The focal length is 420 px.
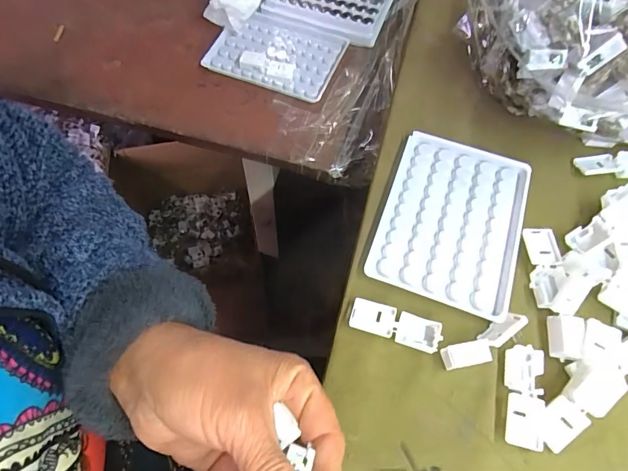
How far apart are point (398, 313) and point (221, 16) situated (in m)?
0.348

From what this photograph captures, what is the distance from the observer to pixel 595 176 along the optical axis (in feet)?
1.064

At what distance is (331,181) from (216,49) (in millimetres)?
187

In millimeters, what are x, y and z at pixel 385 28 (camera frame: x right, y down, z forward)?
(75, -217, 440)

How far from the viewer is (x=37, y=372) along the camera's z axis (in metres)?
0.226

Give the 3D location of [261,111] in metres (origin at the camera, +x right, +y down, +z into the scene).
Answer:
(-0.051, -0.120, 0.404)

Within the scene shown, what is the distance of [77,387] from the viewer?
20.9 centimetres

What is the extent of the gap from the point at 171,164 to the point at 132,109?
56.1 cm

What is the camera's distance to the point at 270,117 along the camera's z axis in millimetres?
400

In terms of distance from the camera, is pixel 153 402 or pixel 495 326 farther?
pixel 495 326

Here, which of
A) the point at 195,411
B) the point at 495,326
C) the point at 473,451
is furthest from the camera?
the point at 495,326

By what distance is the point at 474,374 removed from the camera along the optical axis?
267 mm

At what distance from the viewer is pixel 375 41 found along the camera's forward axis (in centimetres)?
43.2

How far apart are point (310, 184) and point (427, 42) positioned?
0.671 feet

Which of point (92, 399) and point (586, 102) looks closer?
point (92, 399)

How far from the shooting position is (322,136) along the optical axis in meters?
0.391

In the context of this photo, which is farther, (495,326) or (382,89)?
(382,89)

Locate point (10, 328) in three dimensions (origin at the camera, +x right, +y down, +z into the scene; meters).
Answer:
(-0.160, 0.049, 0.221)

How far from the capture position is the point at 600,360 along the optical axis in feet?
0.850

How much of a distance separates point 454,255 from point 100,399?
232 millimetres

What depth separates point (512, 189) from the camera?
321 mm

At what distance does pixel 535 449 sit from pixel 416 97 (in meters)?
0.268

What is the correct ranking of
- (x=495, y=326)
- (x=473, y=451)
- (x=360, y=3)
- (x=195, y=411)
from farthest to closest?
(x=360, y=3)
(x=495, y=326)
(x=473, y=451)
(x=195, y=411)
